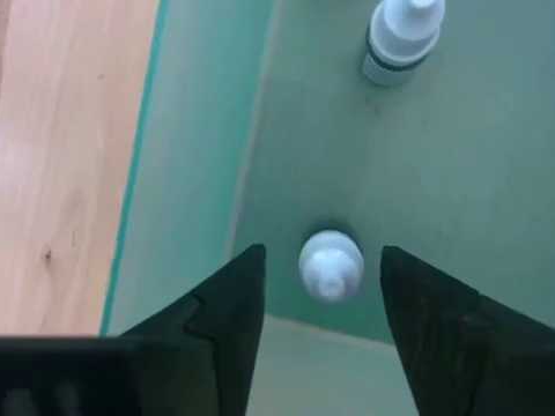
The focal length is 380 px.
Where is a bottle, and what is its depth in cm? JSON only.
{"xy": [402, 34], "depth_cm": 9.1}
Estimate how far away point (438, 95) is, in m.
0.13
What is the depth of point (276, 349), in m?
0.14
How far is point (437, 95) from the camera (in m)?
0.13
